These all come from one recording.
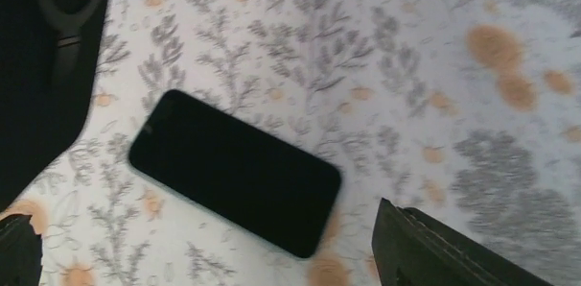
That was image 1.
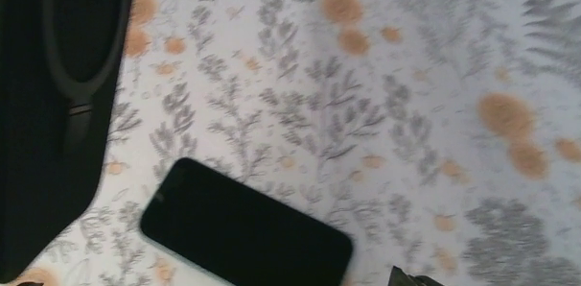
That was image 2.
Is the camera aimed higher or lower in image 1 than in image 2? lower
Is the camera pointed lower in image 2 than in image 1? no
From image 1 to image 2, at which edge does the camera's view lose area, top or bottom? bottom
